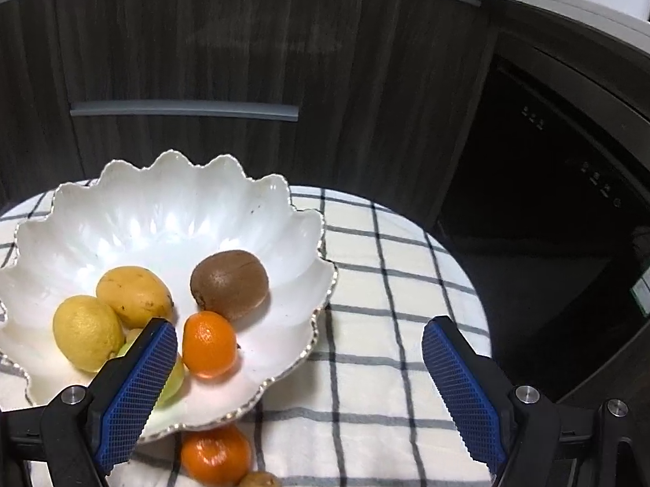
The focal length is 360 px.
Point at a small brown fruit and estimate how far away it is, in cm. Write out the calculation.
Location: (227, 282)
Opposite edges: (197, 303), (262, 265)
Size in the image = √((262 − 197)² + (303 − 265)²) = 75 px
True size ≈ 5.9 cm
Depth = focal length × true size ÷ size in the image = 360 × 5.9 ÷ 75 = 28.3 cm
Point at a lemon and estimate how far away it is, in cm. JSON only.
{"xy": [85, 326], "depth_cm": 20.9}
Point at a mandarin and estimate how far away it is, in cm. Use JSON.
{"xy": [214, 457], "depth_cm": 17.9}
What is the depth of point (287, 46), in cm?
67.9
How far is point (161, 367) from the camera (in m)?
0.10
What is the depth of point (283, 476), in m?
0.20
